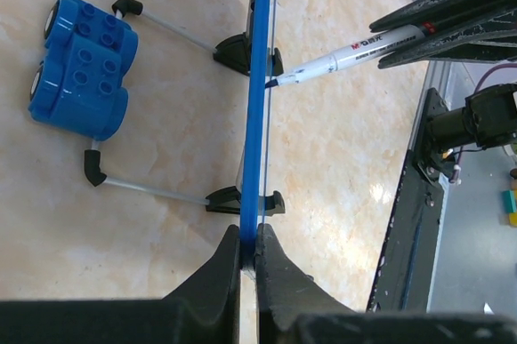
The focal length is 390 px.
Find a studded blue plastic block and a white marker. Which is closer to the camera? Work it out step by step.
Studded blue plastic block: pixel (79, 95), depth ≈ 23.5 cm
White marker: pixel (370, 48), depth ≈ 18.0 cm
Depths: 18.0 < 23.5
Closer: white marker
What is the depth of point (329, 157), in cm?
46.6
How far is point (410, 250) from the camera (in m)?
0.549
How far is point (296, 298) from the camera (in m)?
0.081
